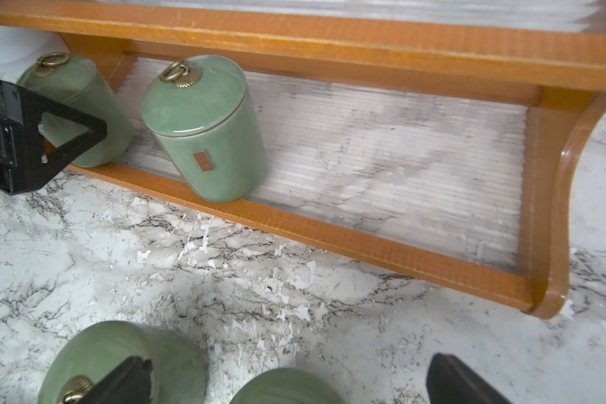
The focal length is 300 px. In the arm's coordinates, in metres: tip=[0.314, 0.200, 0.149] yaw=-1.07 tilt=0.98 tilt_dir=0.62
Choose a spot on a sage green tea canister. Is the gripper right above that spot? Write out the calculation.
Sage green tea canister: at (204, 126)
Where the gripper would land: (315, 379)
Offset right in the picture ≈ -0.063 m
Offset up in the picture ≈ 0.136 m
Picture right, in the arm's axes = (cos(yaw), sin(yaw)) = (cos(-1.07), sin(-1.07)) = (0.480, -0.877)
Picture up, in the arm's axes = (-sin(yaw), cos(yaw)) = (0.877, 0.480)
Move = offset right × picture right + offset up × picture up = -0.063 × (0.480, -0.877) + 0.136 × (0.877, 0.480) = (0.089, 0.121) m
Goal = tip + move = (0.314, 0.200) + (0.089, 0.121) = (0.403, 0.321) m
Length of the move = √(0.089² + 0.121²) = 0.150 m
Lined up (within 0.02 m)? 0.150 ≥ 0.02, so no
